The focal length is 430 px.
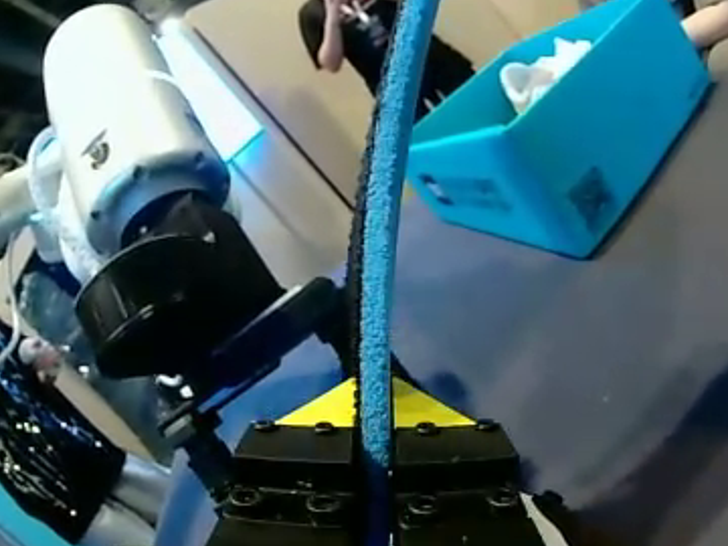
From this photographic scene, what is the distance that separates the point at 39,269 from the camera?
196.6cm

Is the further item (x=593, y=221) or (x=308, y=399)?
(x=308, y=399)

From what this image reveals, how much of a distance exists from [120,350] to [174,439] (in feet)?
0.296

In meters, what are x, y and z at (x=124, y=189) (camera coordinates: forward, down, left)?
(0.189, -0.039, 0.122)

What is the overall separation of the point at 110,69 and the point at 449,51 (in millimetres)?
1784

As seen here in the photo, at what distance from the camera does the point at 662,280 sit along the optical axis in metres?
0.258

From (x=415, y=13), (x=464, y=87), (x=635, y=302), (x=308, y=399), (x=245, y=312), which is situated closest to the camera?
(x=415, y=13)

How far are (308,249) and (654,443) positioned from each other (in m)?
1.785

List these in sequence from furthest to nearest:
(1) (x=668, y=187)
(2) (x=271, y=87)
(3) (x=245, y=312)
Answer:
(2) (x=271, y=87), (1) (x=668, y=187), (3) (x=245, y=312)

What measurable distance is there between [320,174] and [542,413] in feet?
5.657

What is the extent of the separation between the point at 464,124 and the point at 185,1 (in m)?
5.259

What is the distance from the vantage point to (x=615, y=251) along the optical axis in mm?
319

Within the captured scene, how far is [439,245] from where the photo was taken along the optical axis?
0.609m

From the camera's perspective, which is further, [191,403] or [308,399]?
[308,399]

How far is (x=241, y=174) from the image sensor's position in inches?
69.56

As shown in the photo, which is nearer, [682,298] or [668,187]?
[682,298]

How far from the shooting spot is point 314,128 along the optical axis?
1838 millimetres

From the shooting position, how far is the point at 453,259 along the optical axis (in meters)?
0.539

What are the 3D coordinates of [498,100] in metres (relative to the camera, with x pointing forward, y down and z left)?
(0.660, -0.292, -0.231)

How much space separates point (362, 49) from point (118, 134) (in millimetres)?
1704

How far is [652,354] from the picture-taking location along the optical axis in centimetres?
22.5

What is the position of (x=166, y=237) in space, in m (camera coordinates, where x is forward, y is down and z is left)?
(0.148, -0.012, 0.074)

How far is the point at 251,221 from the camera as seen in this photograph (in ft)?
5.975
